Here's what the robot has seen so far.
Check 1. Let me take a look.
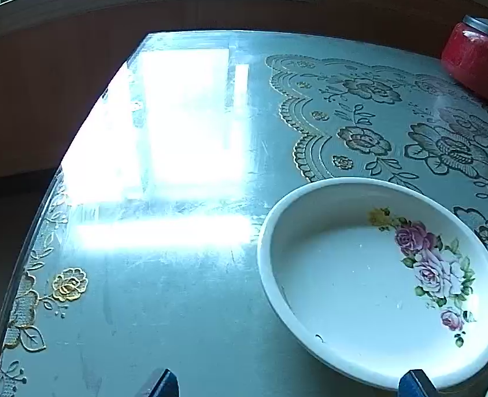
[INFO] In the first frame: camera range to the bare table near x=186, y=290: 209 millimetres
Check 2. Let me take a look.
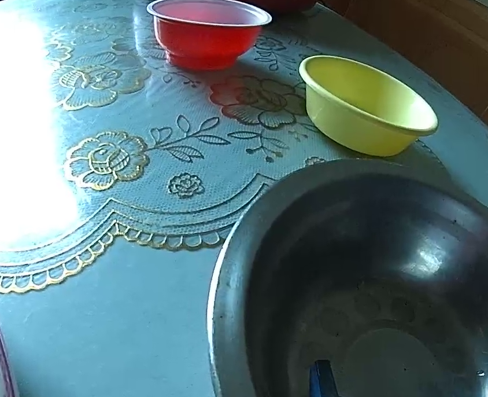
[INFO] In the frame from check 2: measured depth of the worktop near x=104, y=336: 137 millimetres
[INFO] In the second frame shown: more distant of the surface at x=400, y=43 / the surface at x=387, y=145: The surface at x=400, y=43
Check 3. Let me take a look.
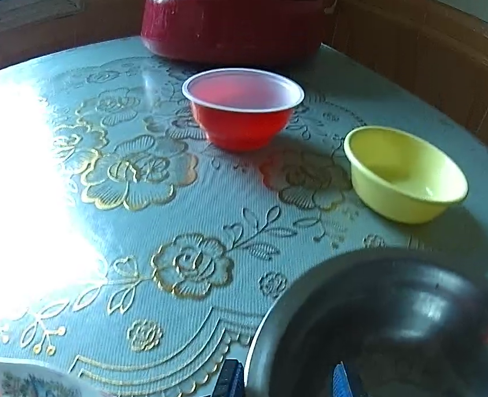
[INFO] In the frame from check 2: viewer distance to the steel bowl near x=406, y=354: 145 millimetres
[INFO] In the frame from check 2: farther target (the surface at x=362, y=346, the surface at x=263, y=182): The surface at x=263, y=182
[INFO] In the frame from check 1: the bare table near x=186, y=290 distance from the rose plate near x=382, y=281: 121 millimetres
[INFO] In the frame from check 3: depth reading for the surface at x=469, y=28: 989 millimetres
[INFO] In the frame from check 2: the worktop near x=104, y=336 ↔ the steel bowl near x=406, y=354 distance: 140 millimetres
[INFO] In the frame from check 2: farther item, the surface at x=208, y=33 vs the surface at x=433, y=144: The surface at x=433, y=144
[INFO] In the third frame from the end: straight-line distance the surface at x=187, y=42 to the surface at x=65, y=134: 1104 millimetres
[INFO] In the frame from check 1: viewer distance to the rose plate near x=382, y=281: 205 millimetres
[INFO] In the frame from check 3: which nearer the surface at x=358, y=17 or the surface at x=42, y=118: The surface at x=42, y=118
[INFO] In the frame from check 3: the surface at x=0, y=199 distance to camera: 282 millimetres
